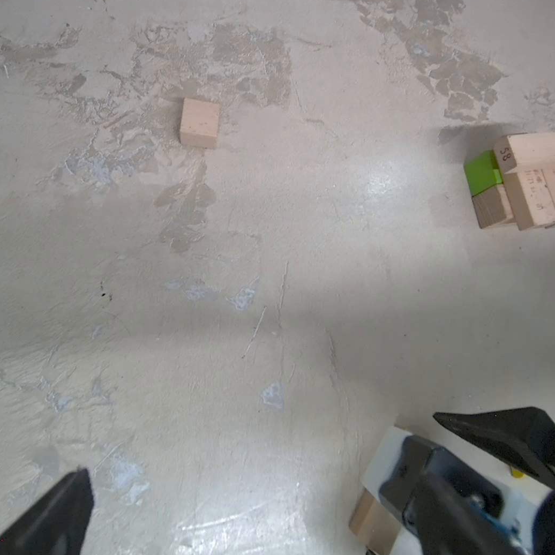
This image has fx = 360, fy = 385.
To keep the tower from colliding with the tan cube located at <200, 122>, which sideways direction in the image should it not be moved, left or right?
left
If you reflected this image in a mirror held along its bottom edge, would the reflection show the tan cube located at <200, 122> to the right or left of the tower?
left
